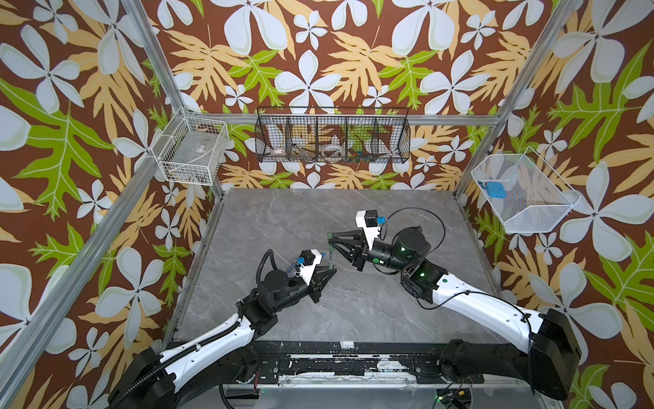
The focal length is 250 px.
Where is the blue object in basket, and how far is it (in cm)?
(495, 188), 87.3 cm
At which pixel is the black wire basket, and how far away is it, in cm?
(289, 135), 99.1 cm
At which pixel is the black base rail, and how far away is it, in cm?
(282, 362), 77.0 cm
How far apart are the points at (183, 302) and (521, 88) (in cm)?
141.8
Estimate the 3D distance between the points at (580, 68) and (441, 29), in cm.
37.7
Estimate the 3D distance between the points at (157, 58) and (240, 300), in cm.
78.5
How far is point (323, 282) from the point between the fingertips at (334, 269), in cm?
5.1
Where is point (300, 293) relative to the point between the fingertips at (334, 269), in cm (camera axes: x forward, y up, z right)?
-7.9, -4.7, -9.2
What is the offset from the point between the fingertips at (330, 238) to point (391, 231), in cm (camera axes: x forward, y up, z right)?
-7.4, 2.2, 13.9
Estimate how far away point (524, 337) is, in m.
0.424
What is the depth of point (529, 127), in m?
0.836
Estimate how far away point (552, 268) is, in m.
0.733
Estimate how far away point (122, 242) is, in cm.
67.1
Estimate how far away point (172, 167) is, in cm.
78.1
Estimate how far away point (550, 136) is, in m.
0.739
